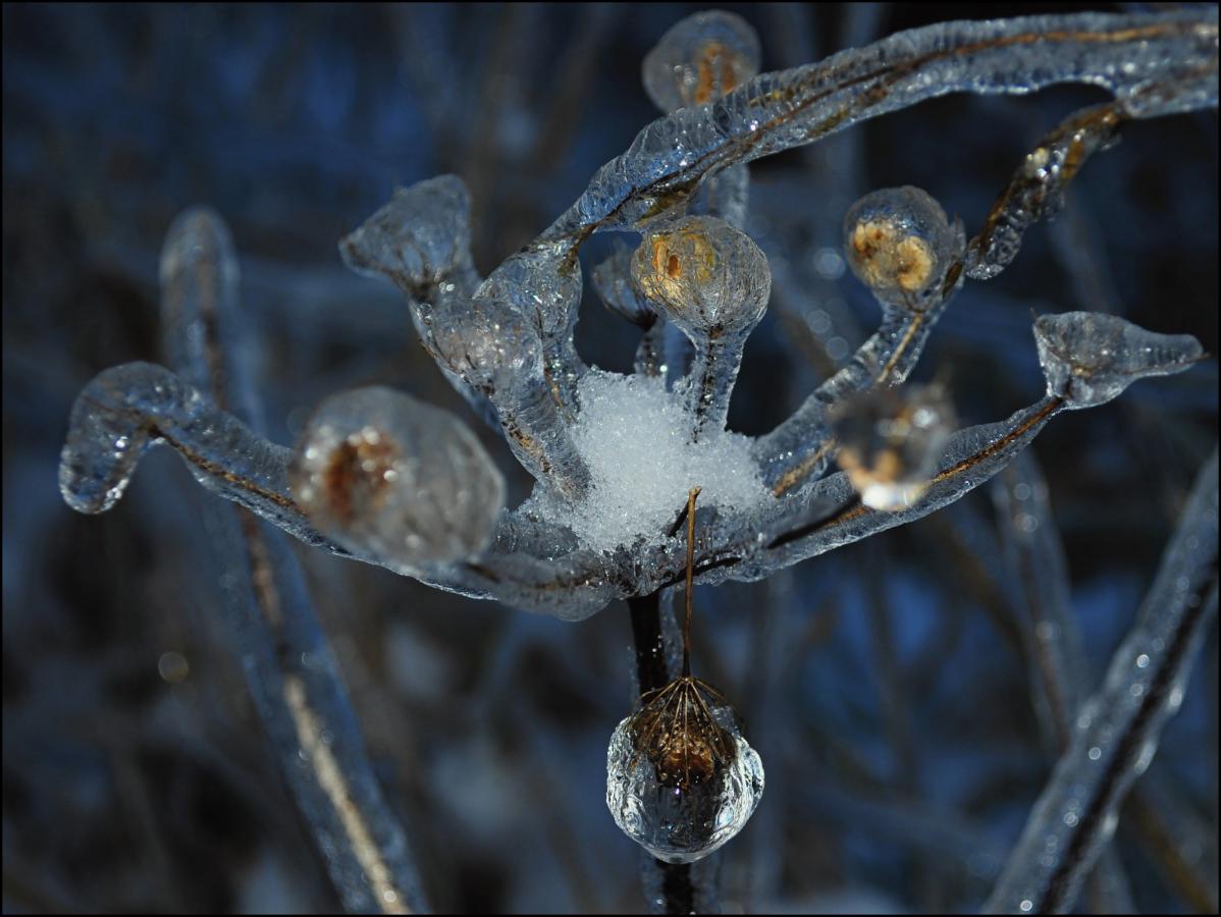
Depth to pixel (x=709, y=235), please. In inches, please. Use a full sentence.
From the viewpoint of this photo, pixel (x=709, y=235) is 5.4 inches away.
The ice-encased bud at (x=396, y=479) — depth? In inches, please. Use a full sentence.
Measured from the camera, the ice-encased bud at (x=396, y=479) is 4.5 inches away.
Estimate how far from the lens pixel (x=425, y=523) is. In inches, please. Use a full sentence.
The distance between the camera and pixel (x=425, y=523) comes out to 4.6 inches.
